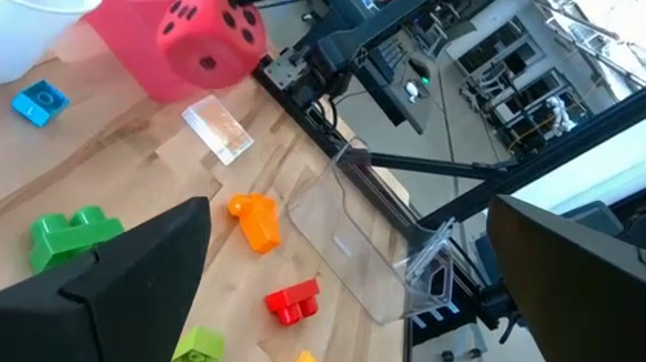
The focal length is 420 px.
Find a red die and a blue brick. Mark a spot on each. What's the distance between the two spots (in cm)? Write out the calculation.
Red die: at (212, 30), depth ≈ 38.1 cm
Blue brick: at (40, 102), depth ≈ 38.2 cm
Offset in the image plane ≈ 17.2 cm
Depth offset = 38.2 - 38.1 = 0.1 cm
Distance = sqrt(offset in the image plane^2 + depth offset^2) = sqrt(17.2^2 + 0.1^2) = 17.2 cm
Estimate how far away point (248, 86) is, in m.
0.731
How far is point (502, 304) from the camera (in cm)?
86.4
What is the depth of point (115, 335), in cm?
6.6
